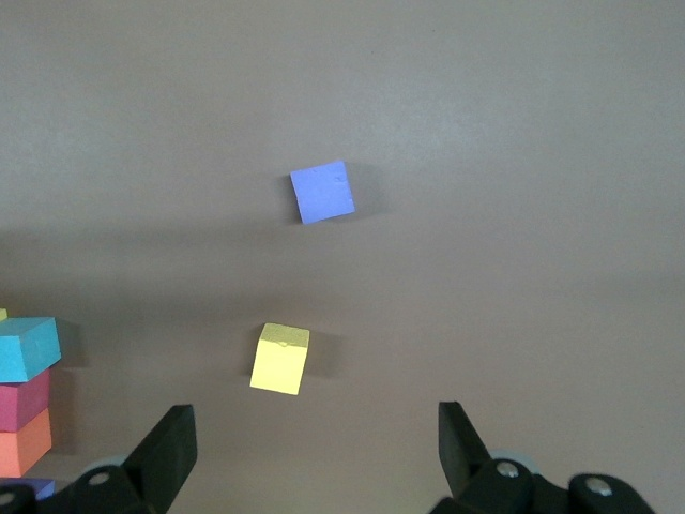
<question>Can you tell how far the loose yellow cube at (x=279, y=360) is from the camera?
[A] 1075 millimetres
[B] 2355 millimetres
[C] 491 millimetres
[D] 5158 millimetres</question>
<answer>[C]</answer>
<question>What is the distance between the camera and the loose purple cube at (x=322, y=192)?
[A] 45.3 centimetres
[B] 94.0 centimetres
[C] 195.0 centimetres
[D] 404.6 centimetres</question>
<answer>[A]</answer>
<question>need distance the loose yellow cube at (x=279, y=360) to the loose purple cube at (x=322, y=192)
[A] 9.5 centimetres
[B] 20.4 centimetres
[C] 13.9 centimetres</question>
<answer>[B]</answer>
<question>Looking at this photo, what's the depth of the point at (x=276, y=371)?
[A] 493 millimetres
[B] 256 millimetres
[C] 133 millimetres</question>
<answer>[A]</answer>
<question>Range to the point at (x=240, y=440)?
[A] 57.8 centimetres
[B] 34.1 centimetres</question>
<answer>[A]</answer>
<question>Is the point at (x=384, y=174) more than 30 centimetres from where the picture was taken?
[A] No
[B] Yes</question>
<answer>[B]</answer>
